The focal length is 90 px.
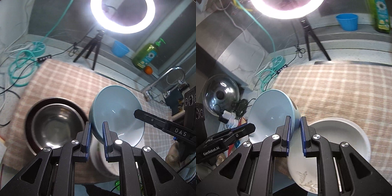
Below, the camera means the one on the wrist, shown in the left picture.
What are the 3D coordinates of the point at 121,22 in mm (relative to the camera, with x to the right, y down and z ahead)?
(95, -305, 272)

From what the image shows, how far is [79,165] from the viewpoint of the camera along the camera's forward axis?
7.66 inches

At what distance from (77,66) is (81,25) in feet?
0.720

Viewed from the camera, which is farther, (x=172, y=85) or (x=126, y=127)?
(x=172, y=85)

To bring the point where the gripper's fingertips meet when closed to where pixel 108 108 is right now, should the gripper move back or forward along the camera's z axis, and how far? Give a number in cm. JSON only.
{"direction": "forward", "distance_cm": 3.4}

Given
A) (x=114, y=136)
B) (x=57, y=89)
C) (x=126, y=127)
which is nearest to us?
(x=114, y=136)

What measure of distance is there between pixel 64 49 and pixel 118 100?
451 millimetres

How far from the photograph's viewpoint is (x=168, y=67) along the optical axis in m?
0.669

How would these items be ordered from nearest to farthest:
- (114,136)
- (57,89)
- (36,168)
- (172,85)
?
(36,168) → (114,136) → (57,89) → (172,85)

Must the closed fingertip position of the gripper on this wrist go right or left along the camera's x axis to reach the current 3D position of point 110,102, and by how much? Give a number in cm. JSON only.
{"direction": "right", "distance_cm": 2.4}

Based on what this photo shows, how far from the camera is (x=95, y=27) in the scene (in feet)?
1.486

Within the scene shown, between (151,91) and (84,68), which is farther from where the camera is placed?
(151,91)

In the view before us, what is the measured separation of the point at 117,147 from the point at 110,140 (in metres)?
0.011

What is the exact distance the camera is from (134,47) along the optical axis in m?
0.566

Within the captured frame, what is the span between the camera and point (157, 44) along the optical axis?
1.380ft

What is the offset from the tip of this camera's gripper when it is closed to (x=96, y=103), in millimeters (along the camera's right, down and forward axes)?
(0, -30, 18)

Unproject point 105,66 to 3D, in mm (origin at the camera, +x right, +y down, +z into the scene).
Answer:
(48, -193, 547)

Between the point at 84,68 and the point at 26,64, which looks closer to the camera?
the point at 26,64

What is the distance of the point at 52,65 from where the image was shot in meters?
0.316

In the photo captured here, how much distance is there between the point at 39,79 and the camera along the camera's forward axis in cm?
26.0

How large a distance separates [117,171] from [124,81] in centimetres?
49.7

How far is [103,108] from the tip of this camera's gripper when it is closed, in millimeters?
35

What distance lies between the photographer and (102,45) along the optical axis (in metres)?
0.513

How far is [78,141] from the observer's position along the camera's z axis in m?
0.079

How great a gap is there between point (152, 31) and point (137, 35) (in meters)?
0.125

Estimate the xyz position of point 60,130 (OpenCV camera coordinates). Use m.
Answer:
(-0.085, 0.074, 0.187)

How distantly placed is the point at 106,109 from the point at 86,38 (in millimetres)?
505
